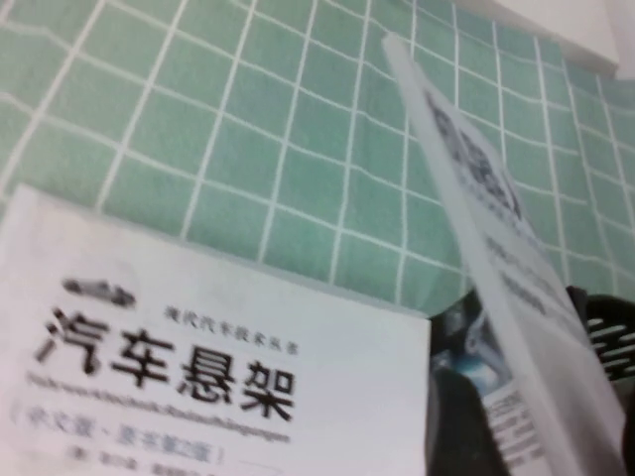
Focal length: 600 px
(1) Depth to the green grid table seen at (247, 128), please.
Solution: 33.3 cm
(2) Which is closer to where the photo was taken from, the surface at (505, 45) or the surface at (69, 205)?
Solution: the surface at (69, 205)
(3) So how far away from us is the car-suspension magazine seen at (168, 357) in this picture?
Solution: 24.0 cm
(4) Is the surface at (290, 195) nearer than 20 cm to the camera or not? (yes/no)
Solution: no
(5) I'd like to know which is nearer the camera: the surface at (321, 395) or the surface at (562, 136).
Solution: the surface at (321, 395)
